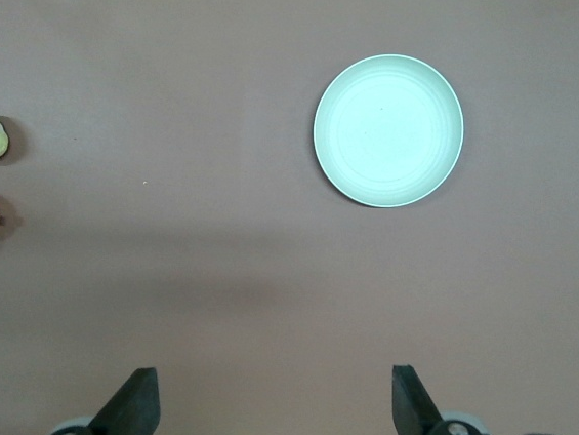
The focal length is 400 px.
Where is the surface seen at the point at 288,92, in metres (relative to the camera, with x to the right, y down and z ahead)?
(-0.001, -0.191, 0.615)

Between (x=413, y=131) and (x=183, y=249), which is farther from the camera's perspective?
(x=183, y=249)

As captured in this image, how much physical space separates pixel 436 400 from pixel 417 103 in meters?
0.485

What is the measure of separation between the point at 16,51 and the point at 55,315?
426 mm

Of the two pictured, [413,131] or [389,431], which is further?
[389,431]

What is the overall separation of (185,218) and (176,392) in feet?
0.986

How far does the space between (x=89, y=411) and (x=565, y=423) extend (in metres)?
0.813

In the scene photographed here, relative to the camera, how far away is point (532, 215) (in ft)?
1.999

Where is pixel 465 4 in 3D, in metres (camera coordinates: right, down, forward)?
(0.262, -0.317, 0.587)

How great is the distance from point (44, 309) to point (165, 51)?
46.9 centimetres

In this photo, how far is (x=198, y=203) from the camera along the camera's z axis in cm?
64.0

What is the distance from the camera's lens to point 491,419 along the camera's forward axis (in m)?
0.643

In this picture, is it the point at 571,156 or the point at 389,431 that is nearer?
the point at 571,156

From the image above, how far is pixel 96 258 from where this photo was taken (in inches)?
25.92

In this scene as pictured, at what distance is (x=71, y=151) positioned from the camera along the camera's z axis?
25.34 inches

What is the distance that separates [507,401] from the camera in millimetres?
639

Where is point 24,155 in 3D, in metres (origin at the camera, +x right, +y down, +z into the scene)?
(-0.427, -0.100, 0.649)

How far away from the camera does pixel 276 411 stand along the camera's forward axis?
0.664 m

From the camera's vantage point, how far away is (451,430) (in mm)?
101

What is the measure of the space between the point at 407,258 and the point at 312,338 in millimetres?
203

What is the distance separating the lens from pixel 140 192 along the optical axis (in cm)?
64.3
